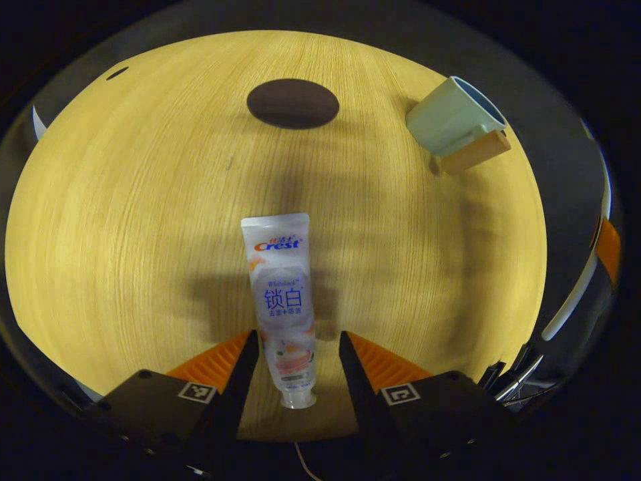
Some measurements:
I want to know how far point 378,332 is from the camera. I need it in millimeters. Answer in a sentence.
The estimated depth of point 378,332 from the camera is 149 mm.

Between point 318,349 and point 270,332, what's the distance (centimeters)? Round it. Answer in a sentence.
distance from point 318,349 to point 270,332 is roughly 4 cm

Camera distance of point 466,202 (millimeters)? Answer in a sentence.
Along the camera's viewing axis, point 466,202 is 192 mm out.

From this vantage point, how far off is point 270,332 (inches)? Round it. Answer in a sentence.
From the lens, point 270,332 is about 5 in away.

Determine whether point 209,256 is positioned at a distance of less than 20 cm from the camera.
Yes

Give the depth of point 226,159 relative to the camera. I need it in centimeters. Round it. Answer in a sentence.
Point 226,159 lies at roughly 14 cm from the camera.

